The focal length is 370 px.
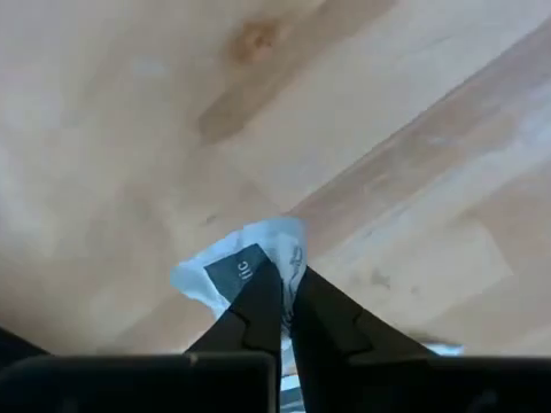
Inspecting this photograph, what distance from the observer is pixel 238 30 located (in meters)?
0.10

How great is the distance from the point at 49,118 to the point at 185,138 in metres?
0.04

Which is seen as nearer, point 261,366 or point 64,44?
point 261,366

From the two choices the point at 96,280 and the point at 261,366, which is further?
the point at 96,280

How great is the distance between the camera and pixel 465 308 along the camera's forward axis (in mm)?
173

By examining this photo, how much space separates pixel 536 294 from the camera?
174 mm

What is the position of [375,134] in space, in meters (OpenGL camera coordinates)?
(0.032, 0.023, -0.123)

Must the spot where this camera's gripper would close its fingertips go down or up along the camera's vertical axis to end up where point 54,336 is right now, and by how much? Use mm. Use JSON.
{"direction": "down", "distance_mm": 36}

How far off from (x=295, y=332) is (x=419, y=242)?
80 millimetres

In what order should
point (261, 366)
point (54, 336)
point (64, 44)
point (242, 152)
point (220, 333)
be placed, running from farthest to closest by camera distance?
point (54, 336), point (242, 152), point (64, 44), point (220, 333), point (261, 366)

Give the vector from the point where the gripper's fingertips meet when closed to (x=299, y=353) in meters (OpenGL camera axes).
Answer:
(0.004, -0.014, 0.023)

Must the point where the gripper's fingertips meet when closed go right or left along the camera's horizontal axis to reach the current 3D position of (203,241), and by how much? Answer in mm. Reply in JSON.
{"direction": "left", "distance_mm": 28}

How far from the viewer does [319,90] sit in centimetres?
11.3

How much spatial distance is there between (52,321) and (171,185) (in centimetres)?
8.3

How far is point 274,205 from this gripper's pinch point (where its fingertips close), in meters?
0.03

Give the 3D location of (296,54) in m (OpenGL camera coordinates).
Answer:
(0.006, 0.043, -0.107)

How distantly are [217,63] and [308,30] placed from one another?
2.7cm

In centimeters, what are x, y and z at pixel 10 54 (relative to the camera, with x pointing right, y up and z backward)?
(-7.2, 4.2, -9.6)

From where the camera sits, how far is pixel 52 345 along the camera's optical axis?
0.15 meters

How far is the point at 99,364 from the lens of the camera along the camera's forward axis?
0.111 feet

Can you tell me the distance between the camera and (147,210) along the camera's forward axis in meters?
0.13

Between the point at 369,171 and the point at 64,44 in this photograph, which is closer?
the point at 64,44

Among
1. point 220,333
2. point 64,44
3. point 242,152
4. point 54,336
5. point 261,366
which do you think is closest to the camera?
point 261,366

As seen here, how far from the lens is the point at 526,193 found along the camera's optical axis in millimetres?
143

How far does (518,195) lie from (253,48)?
0.364 ft

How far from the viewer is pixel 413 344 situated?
0.06 m

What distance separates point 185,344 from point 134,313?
28 millimetres
